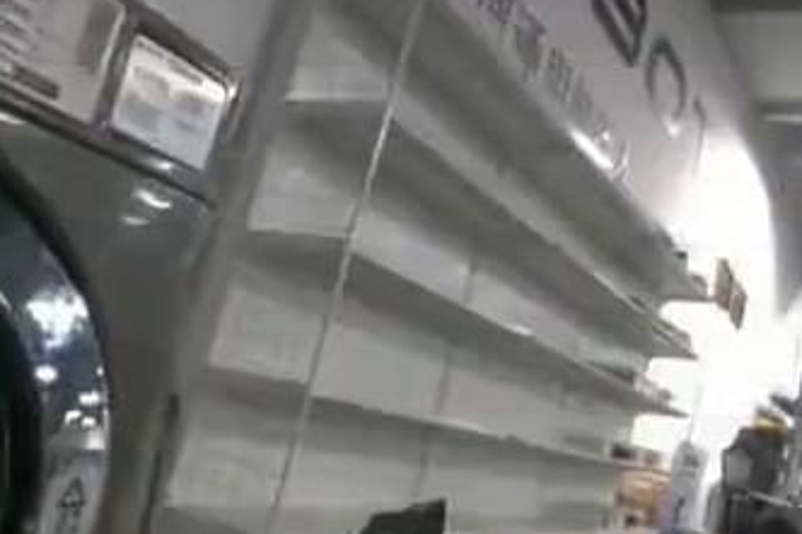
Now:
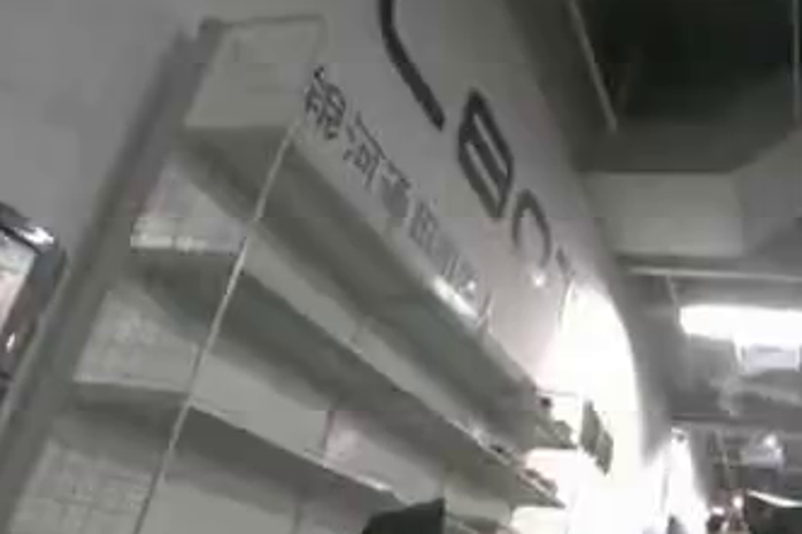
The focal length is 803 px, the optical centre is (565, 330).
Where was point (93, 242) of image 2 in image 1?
[256, 92]
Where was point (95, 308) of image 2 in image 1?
[261, 157]
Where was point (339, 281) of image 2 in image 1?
[479, 132]
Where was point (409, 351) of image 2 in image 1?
[547, 202]
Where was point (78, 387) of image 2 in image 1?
[251, 234]
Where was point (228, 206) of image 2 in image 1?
[373, 57]
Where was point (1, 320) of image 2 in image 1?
[204, 153]
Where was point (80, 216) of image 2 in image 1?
[241, 72]
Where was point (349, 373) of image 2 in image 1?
[492, 223]
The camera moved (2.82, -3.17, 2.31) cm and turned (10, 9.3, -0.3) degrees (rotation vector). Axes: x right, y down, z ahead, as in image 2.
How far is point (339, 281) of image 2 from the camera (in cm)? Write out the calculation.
Same point in image 1: (479, 132)
Lens distortion: small
Corrected for the turn = (479, 132) rotated by (-10, -9.3, 0.3) degrees = (348, 272)
Parallax in x = 348 - 339 = 9 px, too small to triangulate
Estimated depth ≈ 264.5 cm
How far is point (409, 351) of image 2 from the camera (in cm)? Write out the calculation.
Same point in image 1: (547, 202)
Lens distortion: small
Corrected for the turn = (547, 202) rotated by (-10, -9.3, 0.3) degrees = (416, 342)
Parallax in y = 342 - 351 = -9 px, too small to triangulate
Estimated depth ≈ 315.9 cm
